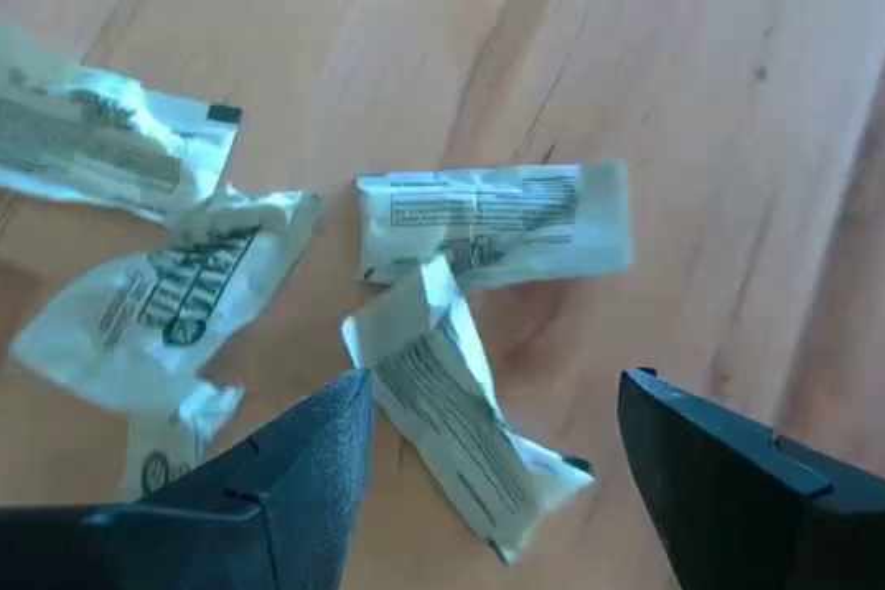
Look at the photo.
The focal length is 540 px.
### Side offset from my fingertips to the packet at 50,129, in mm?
left: 97 millimeters

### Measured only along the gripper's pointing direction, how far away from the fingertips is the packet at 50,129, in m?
0.023 meters

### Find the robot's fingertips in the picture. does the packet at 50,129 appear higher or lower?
higher

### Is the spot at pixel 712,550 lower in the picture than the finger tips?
yes

